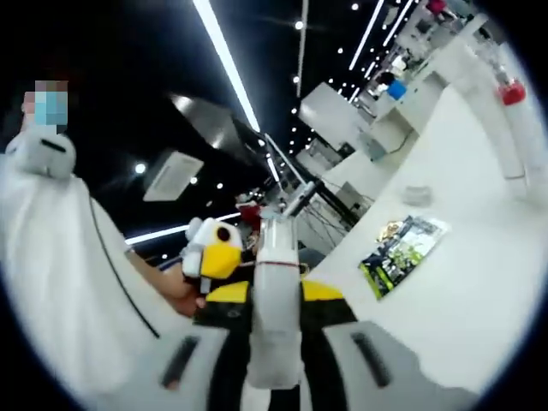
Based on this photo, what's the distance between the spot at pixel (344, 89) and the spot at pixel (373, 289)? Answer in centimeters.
roughly 599 centimeters

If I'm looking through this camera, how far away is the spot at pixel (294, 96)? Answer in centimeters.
roughly 407 centimeters

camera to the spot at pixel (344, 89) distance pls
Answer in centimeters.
roughly 448 centimeters

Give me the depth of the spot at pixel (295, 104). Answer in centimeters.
roughly 449 centimeters

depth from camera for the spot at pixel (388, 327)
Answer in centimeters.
roughly 15 centimeters

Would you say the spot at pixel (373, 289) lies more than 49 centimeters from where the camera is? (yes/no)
no

